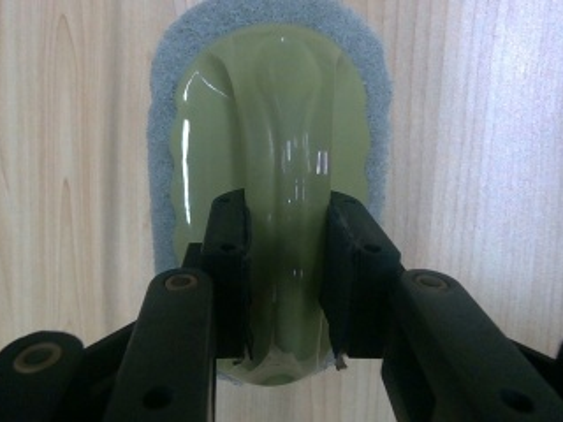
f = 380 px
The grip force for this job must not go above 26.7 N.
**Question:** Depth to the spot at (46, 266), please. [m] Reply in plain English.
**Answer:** Around 0.235 metres.

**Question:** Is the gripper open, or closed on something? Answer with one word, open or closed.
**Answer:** Closed

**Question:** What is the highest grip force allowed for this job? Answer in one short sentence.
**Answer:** The highest grip force allowed is 26.7 N.

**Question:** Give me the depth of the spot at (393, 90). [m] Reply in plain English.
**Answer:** Roughly 0.185 metres.

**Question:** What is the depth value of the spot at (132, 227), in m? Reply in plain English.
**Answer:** Roughly 0.219 metres.

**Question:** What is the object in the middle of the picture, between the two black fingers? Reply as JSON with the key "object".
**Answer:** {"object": "green-handled scrubber"}

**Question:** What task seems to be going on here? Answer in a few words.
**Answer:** Gripping a scrubber by its handle

